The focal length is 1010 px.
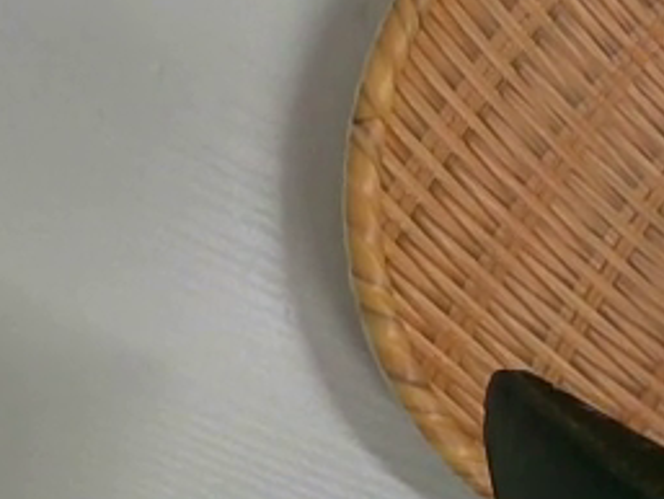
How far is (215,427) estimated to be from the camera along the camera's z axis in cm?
23.1

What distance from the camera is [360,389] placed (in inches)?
9.52

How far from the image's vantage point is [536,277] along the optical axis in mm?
245

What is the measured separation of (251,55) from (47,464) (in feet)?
0.340

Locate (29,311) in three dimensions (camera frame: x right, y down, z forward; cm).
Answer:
(-6.7, 1.4, 21.8)

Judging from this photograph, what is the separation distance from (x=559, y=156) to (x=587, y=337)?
0.044m

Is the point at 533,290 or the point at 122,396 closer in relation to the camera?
the point at 122,396

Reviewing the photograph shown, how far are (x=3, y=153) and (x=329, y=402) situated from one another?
0.094 metres

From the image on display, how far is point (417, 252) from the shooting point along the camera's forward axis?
231 millimetres

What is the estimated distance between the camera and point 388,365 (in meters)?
0.224

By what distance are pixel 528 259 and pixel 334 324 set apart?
0.159 ft

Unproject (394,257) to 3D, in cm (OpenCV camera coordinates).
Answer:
(1.3, 0.2, 22.7)

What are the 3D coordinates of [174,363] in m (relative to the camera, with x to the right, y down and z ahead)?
(-0.036, 0.026, 0.228)

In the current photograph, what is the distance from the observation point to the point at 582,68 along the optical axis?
0.815 ft

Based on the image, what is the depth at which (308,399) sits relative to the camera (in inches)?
9.36

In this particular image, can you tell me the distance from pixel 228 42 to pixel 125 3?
0.082 feet

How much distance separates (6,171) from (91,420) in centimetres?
5.8

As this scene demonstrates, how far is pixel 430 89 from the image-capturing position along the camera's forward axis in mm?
231

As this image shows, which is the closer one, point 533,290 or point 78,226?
point 78,226

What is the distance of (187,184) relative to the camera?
230 mm
